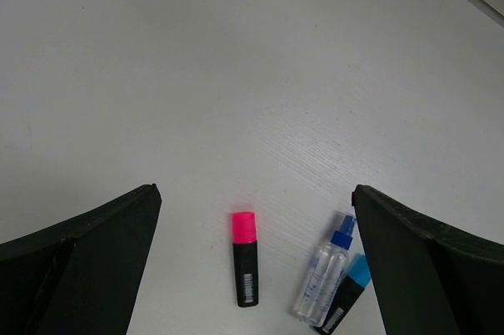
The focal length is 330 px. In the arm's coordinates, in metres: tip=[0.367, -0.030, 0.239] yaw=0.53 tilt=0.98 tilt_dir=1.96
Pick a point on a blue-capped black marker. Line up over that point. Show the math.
Blue-capped black marker: at (356, 280)
Where the gripper would land: (221, 185)
Gap right in the picture: about 0.159 m
Gap up in the picture: about -0.113 m
Picture right, in the arm's axes = (cos(yaw), sin(yaw)) = (cos(0.53), sin(0.53)) = (0.863, 0.506)
Picture up, in the arm's axes = (-sin(yaw), cos(yaw)) = (-0.506, 0.863)
Move = gap right * picture right + gap up * picture up = 0.159 * (0.863, 0.506) + (-0.113) * (-0.506, 0.863) = (0.194, -0.017) m
Target = tip + move = (0.367, -0.030) + (0.194, -0.017) = (0.561, -0.047) m
Distance to move = sqrt(0.194^2 + (-0.017)^2) = 0.195 m
Lined up to begin with (within 0.02 m)? 0.195 >= 0.02, so no
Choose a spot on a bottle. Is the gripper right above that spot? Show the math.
Bottle: at (330, 259)
Where the gripper would land: (221, 185)
Gap right in the picture: about 0.123 m
Gap up in the picture: about -0.085 m
Picture right, in the arm's axes = (cos(yaw), sin(yaw)) = (cos(0.53), sin(0.53)) = (0.863, 0.506)
Picture up, in the arm's axes = (-sin(yaw), cos(yaw)) = (-0.506, 0.863)
Move = gap right * picture right + gap up * picture up = 0.123 * (0.863, 0.506) + (-0.085) * (-0.506, 0.863) = (0.149, -0.011) m
Target = tip + move = (0.367, -0.030) + (0.149, -0.011) = (0.516, -0.041) m
Distance to move = sqrt(0.149^2 + (-0.011)^2) = 0.149 m
Lined up (within 0.02 m)? 0.149 >= 0.02, so no
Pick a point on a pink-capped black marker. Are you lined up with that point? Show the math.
Pink-capped black marker: at (243, 221)
Where the gripper would land: (221, 185)
Gap right in the picture: about 0.023 m
Gap up in the picture: about -0.039 m
Picture right, in the arm's axes = (cos(yaw), sin(yaw)) = (cos(0.53), sin(0.53)) = (0.863, 0.506)
Picture up, in the arm's axes = (-sin(yaw), cos(yaw)) = (-0.506, 0.863)
Move = gap right * picture right + gap up * picture up = 0.023 * (0.863, 0.506) + (-0.039) * (-0.506, 0.863) = (0.040, -0.022) m
Target = tip + move = (0.367, -0.030) + (0.040, -0.022) = (0.407, -0.052) m
Distance to move = sqrt(0.040^2 + (-0.022)^2) = 0.046 m
Lined up (within 0.02 m)? 0.046 >= 0.02, so no
